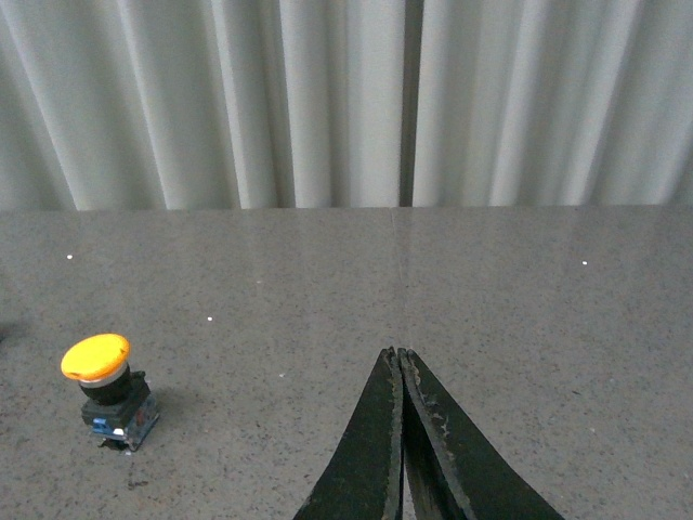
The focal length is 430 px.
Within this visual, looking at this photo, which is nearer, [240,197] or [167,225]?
[167,225]

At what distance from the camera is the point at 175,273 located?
49.1cm

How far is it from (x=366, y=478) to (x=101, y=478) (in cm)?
29.1

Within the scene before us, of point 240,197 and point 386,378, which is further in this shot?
point 240,197

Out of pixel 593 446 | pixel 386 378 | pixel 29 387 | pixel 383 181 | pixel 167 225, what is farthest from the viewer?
pixel 383 181

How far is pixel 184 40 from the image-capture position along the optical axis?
0.556 m

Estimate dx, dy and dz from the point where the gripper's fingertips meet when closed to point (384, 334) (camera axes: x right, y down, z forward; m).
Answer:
(0.027, 0.041, 0.298)

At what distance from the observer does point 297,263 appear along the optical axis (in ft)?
1.668

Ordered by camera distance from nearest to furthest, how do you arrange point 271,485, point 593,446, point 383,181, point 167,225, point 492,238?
point 271,485
point 593,446
point 492,238
point 167,225
point 383,181

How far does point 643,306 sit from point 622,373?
0.381ft

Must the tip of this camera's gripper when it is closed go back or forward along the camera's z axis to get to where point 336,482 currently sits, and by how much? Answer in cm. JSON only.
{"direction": "back", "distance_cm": 4.0}

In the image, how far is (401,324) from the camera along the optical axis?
0.410m

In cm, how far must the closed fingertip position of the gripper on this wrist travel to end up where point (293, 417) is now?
24.1

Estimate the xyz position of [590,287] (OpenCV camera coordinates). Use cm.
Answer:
(26.2, 2.4, 46.0)

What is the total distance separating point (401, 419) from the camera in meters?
0.078

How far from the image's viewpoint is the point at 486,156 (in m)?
0.633

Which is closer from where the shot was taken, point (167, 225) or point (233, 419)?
point (233, 419)

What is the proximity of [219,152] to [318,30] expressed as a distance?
0.228 meters

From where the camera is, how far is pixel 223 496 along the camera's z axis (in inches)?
10.53

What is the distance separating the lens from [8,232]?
583mm

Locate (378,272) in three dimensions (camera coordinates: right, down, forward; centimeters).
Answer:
(3.6, 0.8, 49.1)

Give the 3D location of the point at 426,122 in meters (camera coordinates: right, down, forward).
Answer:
(0.109, -0.195, 0.591)

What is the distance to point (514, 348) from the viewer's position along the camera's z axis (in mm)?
381

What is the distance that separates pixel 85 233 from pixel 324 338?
1.301 feet

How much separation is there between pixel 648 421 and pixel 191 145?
2.010 ft

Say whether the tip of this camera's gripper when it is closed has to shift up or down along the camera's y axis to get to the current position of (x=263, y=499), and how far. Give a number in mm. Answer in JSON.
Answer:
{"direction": "down", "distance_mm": 123}

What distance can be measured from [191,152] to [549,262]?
50.7 centimetres
